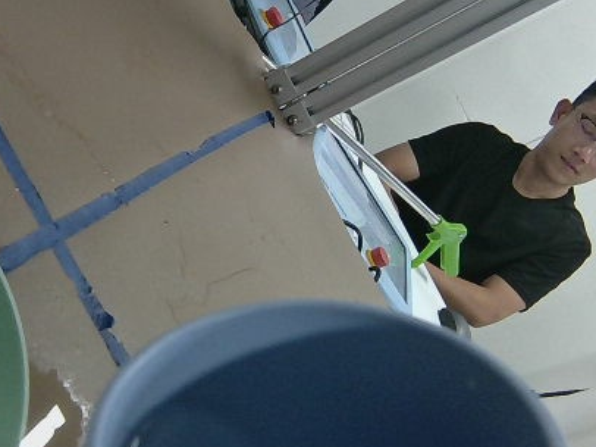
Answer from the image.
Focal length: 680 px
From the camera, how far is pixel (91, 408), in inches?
Estimated at 10.7 in.
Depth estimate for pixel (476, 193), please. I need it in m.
That's 1.621 m.
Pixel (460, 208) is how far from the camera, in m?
Maybe 1.625 m.
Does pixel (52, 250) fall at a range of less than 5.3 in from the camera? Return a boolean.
false
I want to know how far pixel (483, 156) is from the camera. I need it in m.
The depth is 1.648 m.
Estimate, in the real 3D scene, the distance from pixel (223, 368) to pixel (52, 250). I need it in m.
It comes to 0.154 m.
